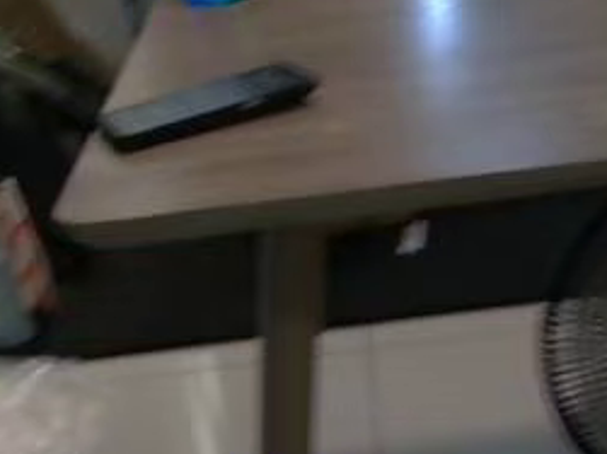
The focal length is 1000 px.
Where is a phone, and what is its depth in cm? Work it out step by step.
Position in the image: (252, 95)
Endpoints: (104, 135), (314, 77)
Apparent span = √((314 − 104)² + (135 − 77)²) = 218 px
Real span ≈ 14.7 cm
Distance = focal length × real span ÷ apparent span = 1000 × 14.7 ÷ 218 = 67.4 cm
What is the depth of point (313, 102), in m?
0.684
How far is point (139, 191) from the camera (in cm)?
58.9
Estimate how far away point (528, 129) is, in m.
0.599
